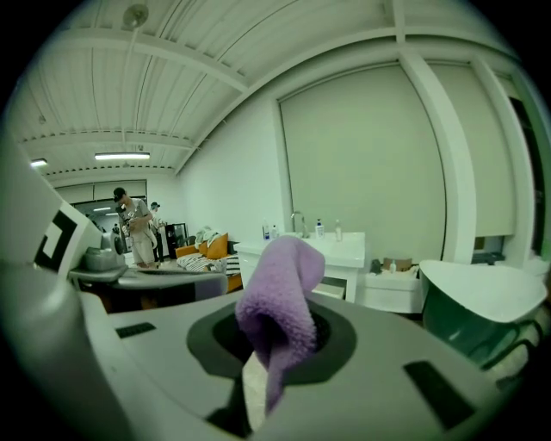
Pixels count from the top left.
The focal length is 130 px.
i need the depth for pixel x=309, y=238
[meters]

roughly 1.144 meters

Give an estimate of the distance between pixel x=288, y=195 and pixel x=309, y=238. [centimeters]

roughly 57.7 centimeters

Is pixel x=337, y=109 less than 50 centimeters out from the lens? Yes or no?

no

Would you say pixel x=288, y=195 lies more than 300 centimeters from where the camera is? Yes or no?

no

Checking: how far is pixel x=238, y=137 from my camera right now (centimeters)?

roughly 168.1 centimeters

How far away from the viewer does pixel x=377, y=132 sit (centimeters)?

roughly 86.6 centimeters

